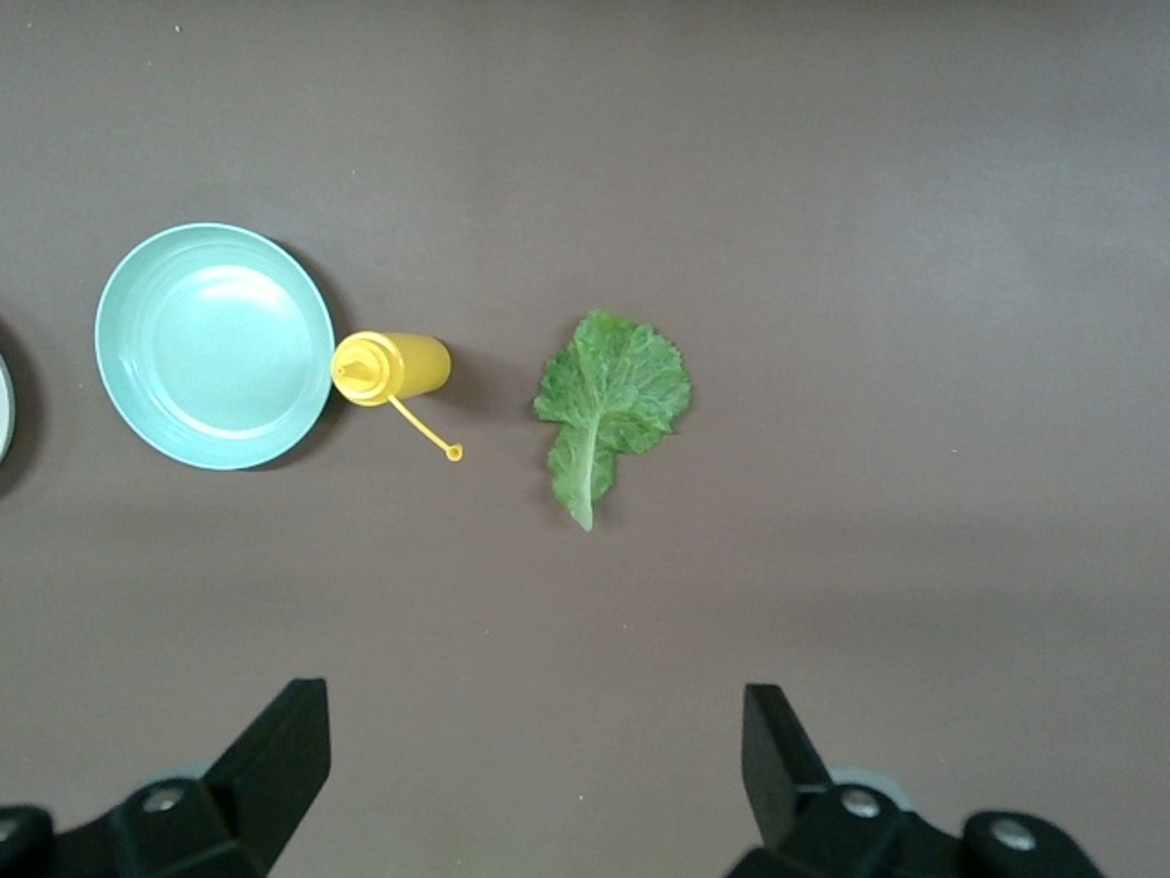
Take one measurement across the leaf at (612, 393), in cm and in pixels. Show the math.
Real size ≈ 14.1 cm
Opposite edges: (550, 469), (660, 335)
Size in pixels = sqrt((660 - 550)^2 + (469 - 335)^2) = 173 px
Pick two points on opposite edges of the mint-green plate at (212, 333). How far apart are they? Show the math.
Real size ≈ 20.0 cm
Opposite edges: (214, 224), (214, 469)
Size in pixels = 469 - 224 = 245 px
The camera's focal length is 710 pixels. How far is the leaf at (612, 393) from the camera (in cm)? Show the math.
Distance = focal length * real size / size in pixels = 710 * 14.1 / 173 = 57.9 cm
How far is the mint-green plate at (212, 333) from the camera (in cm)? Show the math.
Distance = focal length * real size / size in pixels = 710 * 20.0 / 245 = 58.0 cm
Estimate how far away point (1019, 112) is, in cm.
54.7
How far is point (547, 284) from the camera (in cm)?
58.0
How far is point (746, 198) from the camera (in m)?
0.564
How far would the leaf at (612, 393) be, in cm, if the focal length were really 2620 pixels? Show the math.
Distance = focal length * real size / size in pixels = 2620 * 14.1 / 173 = 213.5 cm
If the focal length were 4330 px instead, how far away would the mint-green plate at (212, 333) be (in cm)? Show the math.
Distance = focal length * real size / size in pixels = 4330 * 20.0 / 245 = 353.5 cm
